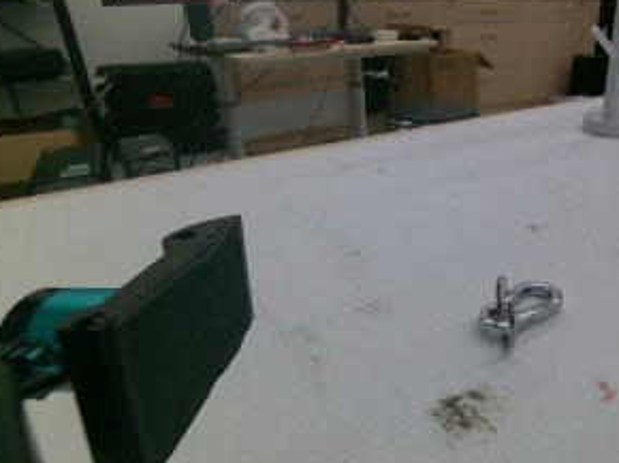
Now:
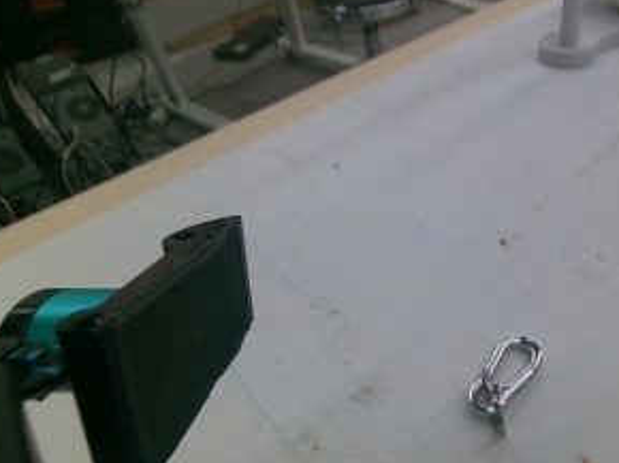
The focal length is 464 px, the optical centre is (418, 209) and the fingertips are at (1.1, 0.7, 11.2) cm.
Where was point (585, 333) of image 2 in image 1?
[611, 293]
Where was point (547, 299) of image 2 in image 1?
[573, 266]
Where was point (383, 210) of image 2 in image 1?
[418, 198]
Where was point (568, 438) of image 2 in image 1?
[586, 365]
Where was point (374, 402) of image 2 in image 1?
[379, 315]
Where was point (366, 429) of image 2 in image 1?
[365, 333]
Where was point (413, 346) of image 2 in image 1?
[427, 282]
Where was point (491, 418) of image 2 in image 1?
[501, 339]
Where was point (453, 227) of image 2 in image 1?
[484, 215]
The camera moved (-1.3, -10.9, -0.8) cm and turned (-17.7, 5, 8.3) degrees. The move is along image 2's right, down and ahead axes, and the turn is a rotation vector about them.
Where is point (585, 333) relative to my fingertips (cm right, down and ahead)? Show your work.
Match in image 1: (611, 293)
Lens distortion: small
Without the rotation = (611, 293) rotated by (17.7, -5, -8.3) degrees = (565, 123)
Disparity in y = 123 - 333 = -210 px
Pixels from centre = 123 - 209 = -86 px
Depth = (focal length * move down - pixels from centre * move ahead) / disparity = (464 * (-10.9) - (-86) * (-0.8)) / (-210) = (-5057.6 - 68.8) / (-210) = -5126.4 / (-210) = 24.4 cm
Right of the camera = (x - centre x) * depth / focal length = (585 - 418) * 24.4 / 464 = 8.8 cm
Down from the camera = (y - centre y) * depth / focal length = (333 - 209) * 24.4 / 464 = 6.5 cm
From the fingertips = (right, down, depth) - fingertips = (8.8, 6.5, 24.4) - (1.1, 0.7, 11.2) = (7.7, 5.8, 13.2) cm
Between the fingers? no
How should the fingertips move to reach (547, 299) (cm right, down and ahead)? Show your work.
Match in image 1: (573, 266)
Lens distortion: small
Without the rotation = (573, 266) rotated by (17.7, -5, -8.3) degrees = (527, 102)
Disparity in y = 102 - 299 = -197 px
Pixels from centre = 102 - 209 = -107 px
Depth = (focal length * move down - pixels from centre * move ahead) / disparity = (464 * (-10.9) - (-107) * (-0.8)) / (-197) = (-5057.6 - 85.6) / (-197) = -5143.2 / (-197) = 26.1 cm
Right of the camera = (x - centre x) * depth / focal length = (547 - 418) * 26.1 / 464 = 7.3 cm
Down from the camera = (y - centre y) * depth / focal length = (299 - 209) * 26.1 / 464 = 5.1 cm
From the fingertips = (right, down, depth) - fingertips = (7.3, 5.1, 26.1) - (1.1, 0.7, 11.2) = (6.2, 4.4, 14.9) cm
Between the fingers? no
